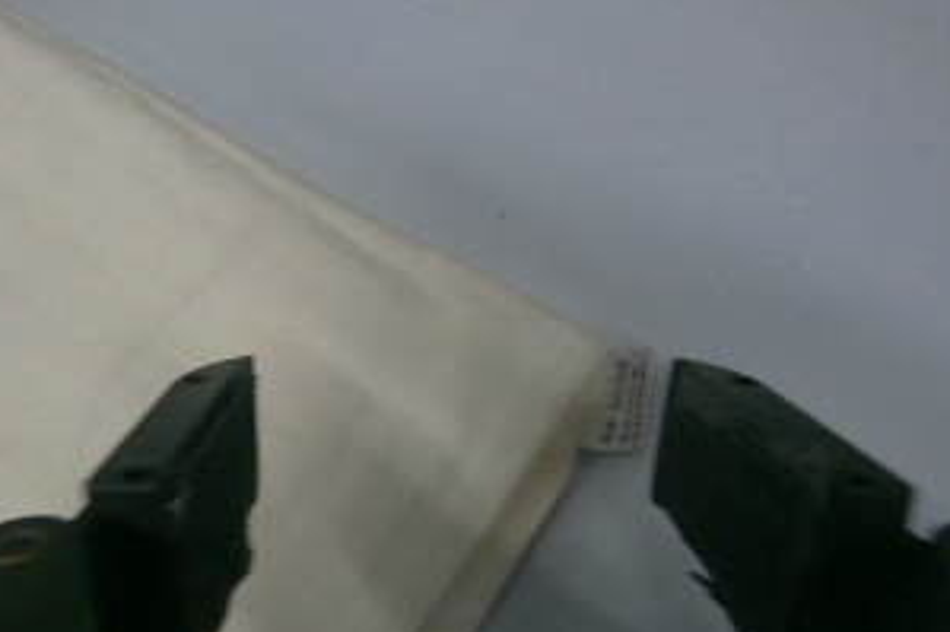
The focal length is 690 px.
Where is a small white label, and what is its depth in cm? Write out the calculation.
Position in the image: (617, 430)
Opposite edges: (614, 354), (614, 452)
Size in the image = 452 - 354 = 98 px
Physical size ≈ 1.9 cm
Distance from the camera = focal length · physical size / size in the image = 690 · 1.9 / 98 = 13.4 cm
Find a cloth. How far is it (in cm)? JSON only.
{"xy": [11, 246], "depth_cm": 15.6}
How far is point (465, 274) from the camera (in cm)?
14.2
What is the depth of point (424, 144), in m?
0.156
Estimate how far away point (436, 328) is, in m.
0.138
